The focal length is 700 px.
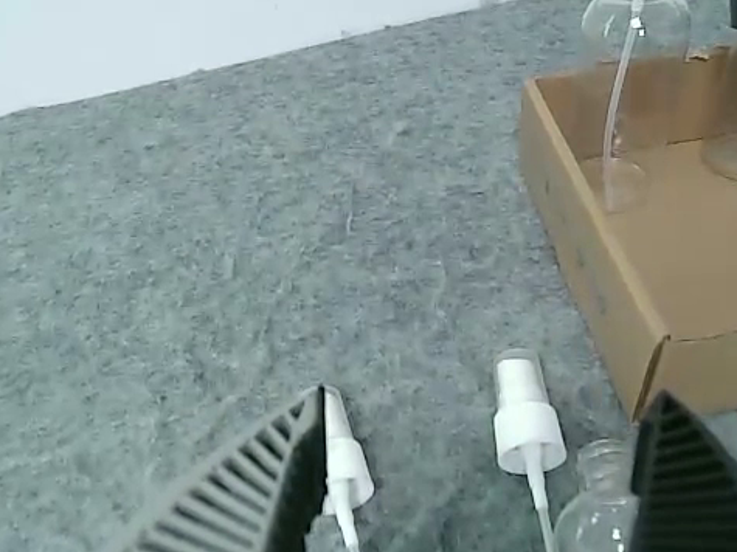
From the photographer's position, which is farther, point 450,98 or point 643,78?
point 450,98

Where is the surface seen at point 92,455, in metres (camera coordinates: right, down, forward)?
(-0.117, 0.076, 0.302)

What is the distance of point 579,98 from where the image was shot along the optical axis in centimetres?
35.1

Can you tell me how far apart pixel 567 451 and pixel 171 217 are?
10.05 inches

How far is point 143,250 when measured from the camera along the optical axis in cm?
38.8

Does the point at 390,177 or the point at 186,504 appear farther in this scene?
the point at 390,177

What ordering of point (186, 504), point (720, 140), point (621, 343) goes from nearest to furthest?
1. point (186, 504)
2. point (621, 343)
3. point (720, 140)

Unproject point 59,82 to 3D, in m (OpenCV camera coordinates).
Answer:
(-0.229, -0.143, 0.538)

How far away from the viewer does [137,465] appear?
0.968 feet

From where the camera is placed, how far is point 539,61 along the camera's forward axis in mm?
470

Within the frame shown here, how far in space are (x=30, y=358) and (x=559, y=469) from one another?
0.823ft

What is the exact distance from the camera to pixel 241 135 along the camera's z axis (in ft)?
1.50

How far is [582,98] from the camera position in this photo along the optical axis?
350mm

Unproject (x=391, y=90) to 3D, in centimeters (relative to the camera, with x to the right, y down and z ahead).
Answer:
(1.6, -12.3, 46.9)

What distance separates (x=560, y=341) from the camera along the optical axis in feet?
1.00

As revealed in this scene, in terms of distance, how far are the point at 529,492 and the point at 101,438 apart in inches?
7.18

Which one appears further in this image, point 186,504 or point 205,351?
point 205,351

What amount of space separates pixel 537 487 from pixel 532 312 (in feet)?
0.30

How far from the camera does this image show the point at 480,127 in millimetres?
427

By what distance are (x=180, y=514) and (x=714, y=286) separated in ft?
0.97

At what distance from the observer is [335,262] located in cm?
36.1

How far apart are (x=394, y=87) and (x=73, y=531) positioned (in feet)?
1.07

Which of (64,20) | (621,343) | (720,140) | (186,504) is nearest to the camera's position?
(186,504)
